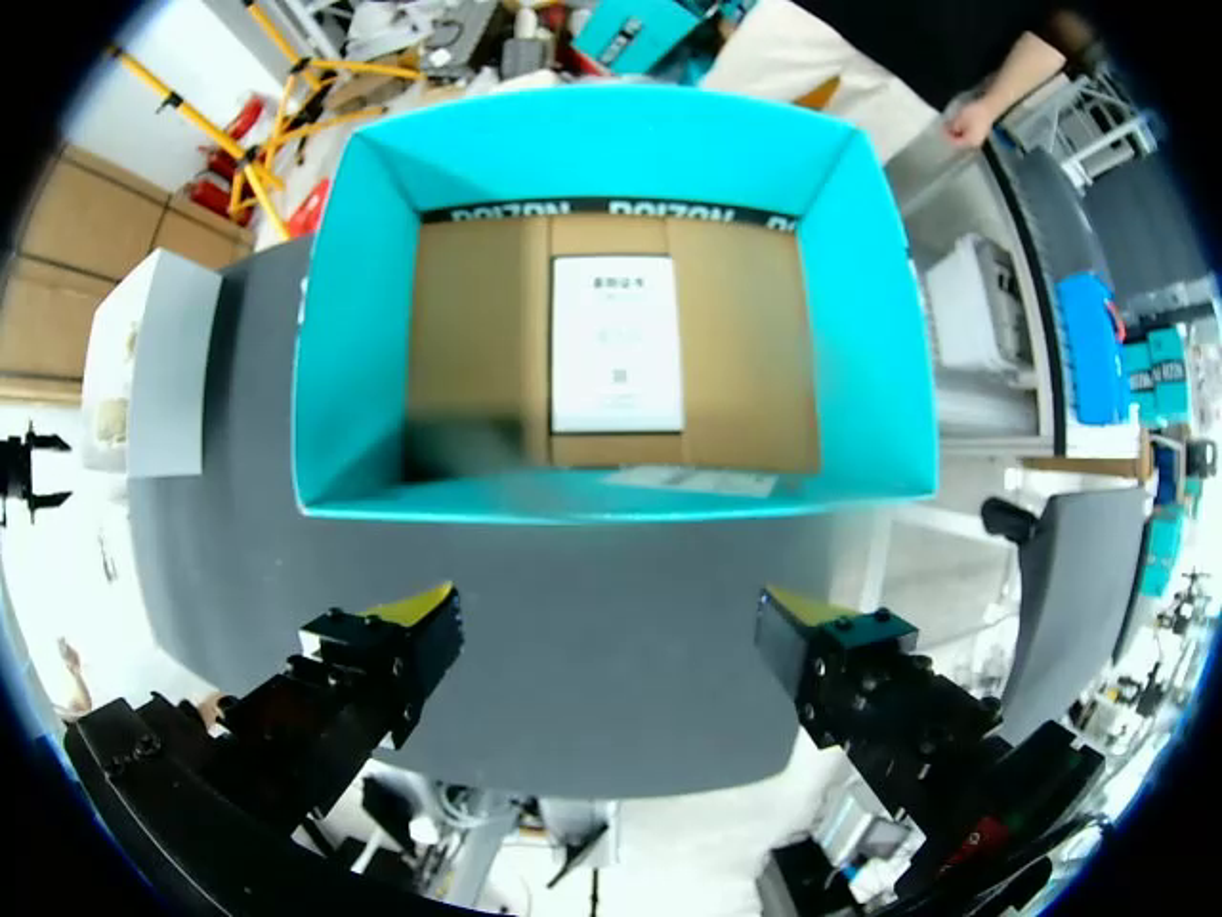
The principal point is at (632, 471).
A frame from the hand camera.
Input: Estimate where the white label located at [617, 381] is relative to the camera in 3D, returning x, y, z in cm with axes x right, y down, z forward.
Output: [0.4, -6.2, 34.5]
